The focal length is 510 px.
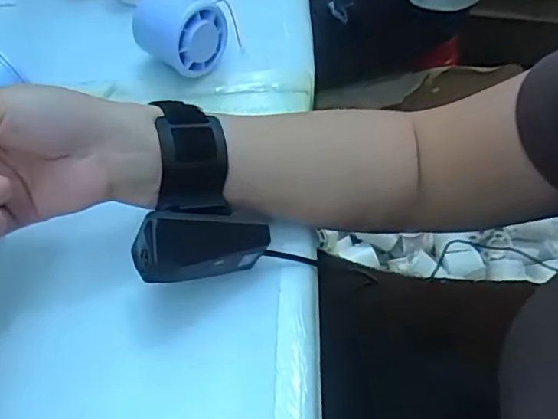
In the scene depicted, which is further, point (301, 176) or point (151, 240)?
point (301, 176)

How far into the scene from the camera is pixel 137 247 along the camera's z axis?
0.825ft

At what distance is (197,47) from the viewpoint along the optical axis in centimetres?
38.7

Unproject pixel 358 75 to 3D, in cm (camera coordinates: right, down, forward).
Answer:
(13.4, -23.2, 90.5)

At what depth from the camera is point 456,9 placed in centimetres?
89.1

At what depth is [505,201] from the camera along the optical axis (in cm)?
30.0

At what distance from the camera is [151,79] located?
15.47 inches

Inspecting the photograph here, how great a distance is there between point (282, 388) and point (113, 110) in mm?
161

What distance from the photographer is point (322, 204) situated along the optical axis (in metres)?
0.305

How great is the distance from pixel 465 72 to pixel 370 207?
0.693 meters

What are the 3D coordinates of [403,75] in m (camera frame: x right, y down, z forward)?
(0.216, -0.237, 0.934)

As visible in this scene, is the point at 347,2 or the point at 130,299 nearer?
the point at 130,299

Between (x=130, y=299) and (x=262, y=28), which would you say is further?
(x=262, y=28)

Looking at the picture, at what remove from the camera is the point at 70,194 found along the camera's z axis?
246mm

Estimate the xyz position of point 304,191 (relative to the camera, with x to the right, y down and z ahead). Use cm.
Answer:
(1.4, -1.1, 30.1)

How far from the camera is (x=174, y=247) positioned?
243 millimetres

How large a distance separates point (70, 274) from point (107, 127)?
0.338ft

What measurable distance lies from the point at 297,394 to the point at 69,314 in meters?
0.132

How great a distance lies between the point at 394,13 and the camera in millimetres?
860

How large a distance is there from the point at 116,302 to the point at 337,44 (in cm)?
67.8

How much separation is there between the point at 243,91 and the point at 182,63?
0.051m

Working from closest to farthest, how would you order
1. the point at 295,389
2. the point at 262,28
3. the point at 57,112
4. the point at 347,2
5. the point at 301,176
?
1. the point at 57,112
2. the point at 295,389
3. the point at 301,176
4. the point at 262,28
5. the point at 347,2

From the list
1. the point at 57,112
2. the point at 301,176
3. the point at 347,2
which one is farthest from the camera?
the point at 347,2
